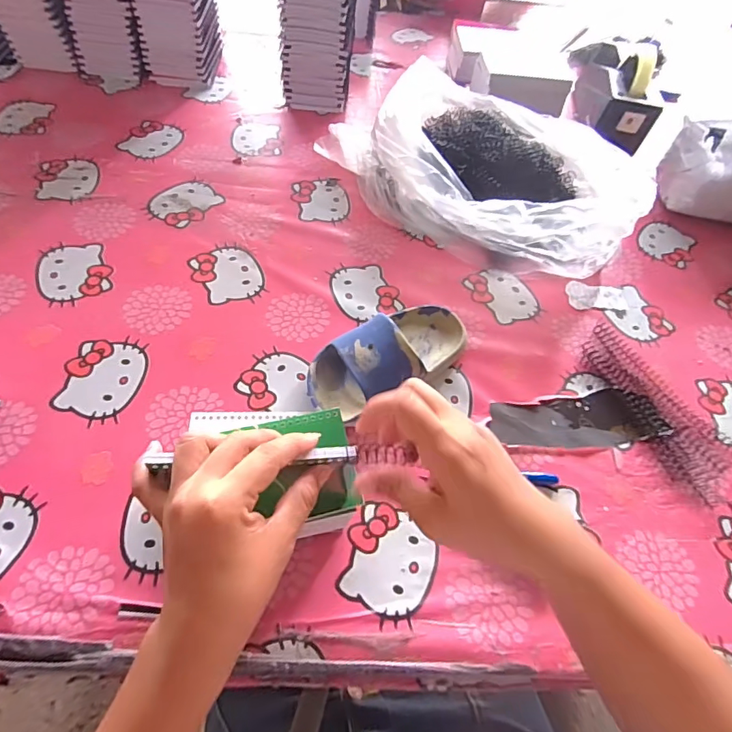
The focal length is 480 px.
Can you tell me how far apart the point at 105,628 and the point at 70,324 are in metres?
0.279

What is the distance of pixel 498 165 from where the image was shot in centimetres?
58.2

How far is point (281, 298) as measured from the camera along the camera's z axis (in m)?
0.525

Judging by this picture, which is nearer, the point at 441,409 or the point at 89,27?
the point at 441,409

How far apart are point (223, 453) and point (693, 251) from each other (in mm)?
669

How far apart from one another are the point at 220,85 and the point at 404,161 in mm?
392

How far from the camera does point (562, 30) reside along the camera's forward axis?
3.145ft

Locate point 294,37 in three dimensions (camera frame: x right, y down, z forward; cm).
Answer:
(-10.1, -46.4, 61.6)

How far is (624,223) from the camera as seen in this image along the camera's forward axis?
51.1 cm

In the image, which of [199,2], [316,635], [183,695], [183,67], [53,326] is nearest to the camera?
[183,695]

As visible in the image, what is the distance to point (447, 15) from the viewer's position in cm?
91.2

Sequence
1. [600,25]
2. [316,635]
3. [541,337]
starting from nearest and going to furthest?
[316,635], [541,337], [600,25]

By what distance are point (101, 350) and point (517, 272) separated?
0.467 meters

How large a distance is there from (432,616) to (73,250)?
0.511 meters

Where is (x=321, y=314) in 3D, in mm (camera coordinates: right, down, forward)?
(-50, -61, 521)

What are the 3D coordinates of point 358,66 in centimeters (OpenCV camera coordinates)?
(-1.4, -53.0, 78.1)

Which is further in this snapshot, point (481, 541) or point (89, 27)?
point (89, 27)

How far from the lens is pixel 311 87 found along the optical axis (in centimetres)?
67.5

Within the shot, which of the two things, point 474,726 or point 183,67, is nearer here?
point 474,726

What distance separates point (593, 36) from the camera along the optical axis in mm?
951

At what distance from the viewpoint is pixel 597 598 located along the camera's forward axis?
293mm

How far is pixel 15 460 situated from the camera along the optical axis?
1.353 feet

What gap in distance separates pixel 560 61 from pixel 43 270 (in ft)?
3.144
